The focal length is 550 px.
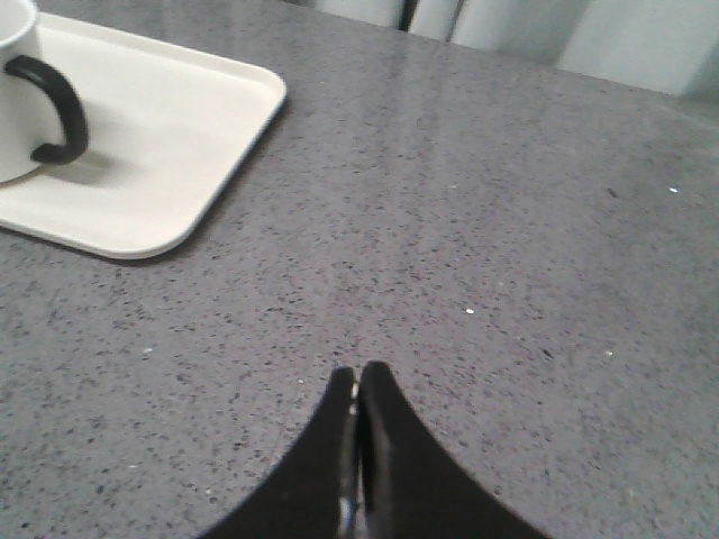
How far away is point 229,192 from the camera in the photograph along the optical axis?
1.181ft

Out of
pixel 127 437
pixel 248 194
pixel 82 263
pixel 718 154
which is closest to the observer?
pixel 127 437

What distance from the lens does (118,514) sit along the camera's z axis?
0.221 m

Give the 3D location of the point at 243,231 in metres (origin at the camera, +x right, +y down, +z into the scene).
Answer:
(-0.069, -0.015, 0.337)

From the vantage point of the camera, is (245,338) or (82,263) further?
(82,263)

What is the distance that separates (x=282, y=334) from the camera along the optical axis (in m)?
0.289

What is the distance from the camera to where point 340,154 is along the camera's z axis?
40.4cm

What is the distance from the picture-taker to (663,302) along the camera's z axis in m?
0.340

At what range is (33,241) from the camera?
31.2 centimetres

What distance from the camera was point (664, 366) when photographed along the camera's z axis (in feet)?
1.004

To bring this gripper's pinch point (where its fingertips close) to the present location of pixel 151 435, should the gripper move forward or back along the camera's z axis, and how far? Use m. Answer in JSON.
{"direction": "forward", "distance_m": 0.128}

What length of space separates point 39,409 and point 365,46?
16.23 inches

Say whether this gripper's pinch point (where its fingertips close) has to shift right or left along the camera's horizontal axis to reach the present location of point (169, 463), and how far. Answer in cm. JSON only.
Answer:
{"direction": "left", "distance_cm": 8.3}

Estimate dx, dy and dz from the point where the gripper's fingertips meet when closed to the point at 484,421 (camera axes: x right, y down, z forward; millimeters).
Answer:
(59, 48, 152)

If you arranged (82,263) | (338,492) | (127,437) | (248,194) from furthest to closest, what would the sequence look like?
(248,194) → (82,263) → (127,437) → (338,492)

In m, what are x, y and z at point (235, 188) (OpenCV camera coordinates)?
(-0.079, -0.045, 0.364)

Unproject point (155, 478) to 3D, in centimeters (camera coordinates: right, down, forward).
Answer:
(-8.4, 9.3, 23.2)

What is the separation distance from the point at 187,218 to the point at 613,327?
0.260 metres

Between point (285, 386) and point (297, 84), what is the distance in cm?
28.4

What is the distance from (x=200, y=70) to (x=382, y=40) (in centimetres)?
18.2

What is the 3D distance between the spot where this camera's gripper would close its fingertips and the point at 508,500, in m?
0.161

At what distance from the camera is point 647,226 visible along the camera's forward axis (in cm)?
39.1

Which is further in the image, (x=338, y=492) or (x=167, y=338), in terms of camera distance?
(x=167, y=338)

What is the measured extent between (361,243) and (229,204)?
88mm

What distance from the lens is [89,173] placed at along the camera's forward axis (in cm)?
35.4

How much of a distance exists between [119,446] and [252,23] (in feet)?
1.373

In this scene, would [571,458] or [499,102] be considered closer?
[571,458]
